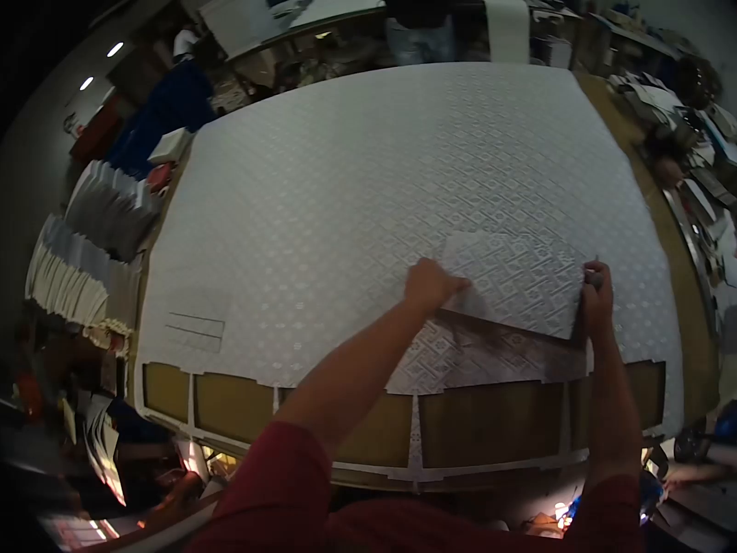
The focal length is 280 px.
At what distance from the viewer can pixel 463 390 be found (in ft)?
1.446

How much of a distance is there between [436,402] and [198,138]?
129.6 cm

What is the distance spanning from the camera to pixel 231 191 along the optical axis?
773 mm

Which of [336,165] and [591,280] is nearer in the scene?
[591,280]

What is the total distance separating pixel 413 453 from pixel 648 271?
2.031ft

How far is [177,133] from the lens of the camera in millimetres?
974

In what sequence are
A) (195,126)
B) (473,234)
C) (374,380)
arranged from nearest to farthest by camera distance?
(374,380)
(473,234)
(195,126)

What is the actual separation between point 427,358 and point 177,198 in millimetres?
1010

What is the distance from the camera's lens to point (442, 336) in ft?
1.575

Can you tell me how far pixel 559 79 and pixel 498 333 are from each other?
91.0cm

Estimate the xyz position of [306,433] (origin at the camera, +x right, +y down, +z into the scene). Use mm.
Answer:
(-62, 149, 235)

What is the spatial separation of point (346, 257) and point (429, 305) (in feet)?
0.818

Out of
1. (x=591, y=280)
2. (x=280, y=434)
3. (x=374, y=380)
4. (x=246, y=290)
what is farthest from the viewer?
(x=246, y=290)

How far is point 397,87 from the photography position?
28.33 inches

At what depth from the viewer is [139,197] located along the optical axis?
2.638ft

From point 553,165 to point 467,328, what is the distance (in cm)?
45.3

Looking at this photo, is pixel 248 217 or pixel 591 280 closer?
pixel 591 280

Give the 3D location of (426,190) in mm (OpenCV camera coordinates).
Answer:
(124, -186, 586)

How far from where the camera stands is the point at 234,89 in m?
3.289

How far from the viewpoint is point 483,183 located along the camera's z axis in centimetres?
56.0

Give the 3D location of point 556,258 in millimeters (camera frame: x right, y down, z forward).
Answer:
(333, -30, 422)

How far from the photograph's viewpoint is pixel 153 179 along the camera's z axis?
950 mm

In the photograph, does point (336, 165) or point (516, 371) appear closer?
point (516, 371)
